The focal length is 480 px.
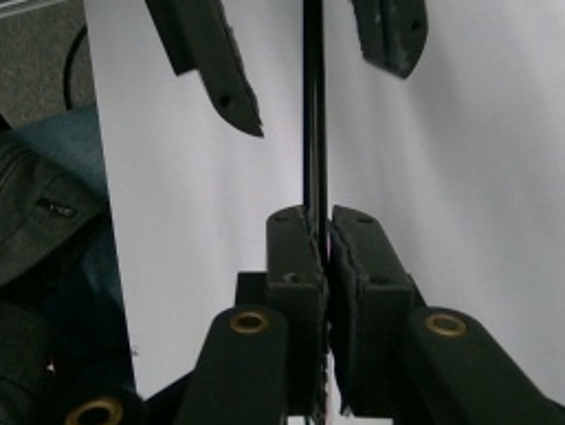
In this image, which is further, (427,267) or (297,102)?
(297,102)

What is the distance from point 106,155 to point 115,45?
2.40 inches

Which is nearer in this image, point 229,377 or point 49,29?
point 229,377

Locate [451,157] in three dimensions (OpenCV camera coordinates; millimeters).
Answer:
(71, -23, 201)

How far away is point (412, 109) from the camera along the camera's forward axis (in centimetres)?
21.0

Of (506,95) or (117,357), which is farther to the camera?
(117,357)

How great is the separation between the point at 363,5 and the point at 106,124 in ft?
0.490

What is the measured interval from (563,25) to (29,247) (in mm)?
297

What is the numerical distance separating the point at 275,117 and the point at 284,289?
152 mm

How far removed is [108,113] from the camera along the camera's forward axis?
0.740 feet

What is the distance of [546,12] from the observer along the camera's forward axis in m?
0.219

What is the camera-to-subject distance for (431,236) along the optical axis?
0.192 m

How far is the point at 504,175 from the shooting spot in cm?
19.7

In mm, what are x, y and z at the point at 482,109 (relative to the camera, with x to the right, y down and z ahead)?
(86, -44, 207)

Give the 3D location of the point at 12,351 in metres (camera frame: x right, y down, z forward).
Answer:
(-0.152, 0.078, 0.263)

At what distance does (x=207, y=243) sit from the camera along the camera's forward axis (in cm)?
20.1

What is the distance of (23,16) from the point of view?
3.501ft

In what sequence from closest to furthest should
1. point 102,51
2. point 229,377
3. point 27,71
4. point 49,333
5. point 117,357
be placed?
point 229,377 < point 102,51 < point 49,333 < point 117,357 < point 27,71

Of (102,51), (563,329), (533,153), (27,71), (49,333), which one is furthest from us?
(27,71)

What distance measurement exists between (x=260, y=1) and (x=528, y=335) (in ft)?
0.626

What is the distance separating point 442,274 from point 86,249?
237 mm

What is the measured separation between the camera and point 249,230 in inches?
7.90

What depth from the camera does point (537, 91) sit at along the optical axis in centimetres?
20.7
